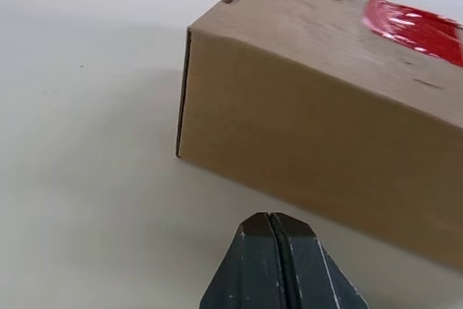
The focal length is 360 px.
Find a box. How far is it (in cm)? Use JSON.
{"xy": [419, 143], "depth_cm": 11.3}
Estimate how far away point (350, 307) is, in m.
0.06
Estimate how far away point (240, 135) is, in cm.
12.8
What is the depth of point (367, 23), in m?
0.14
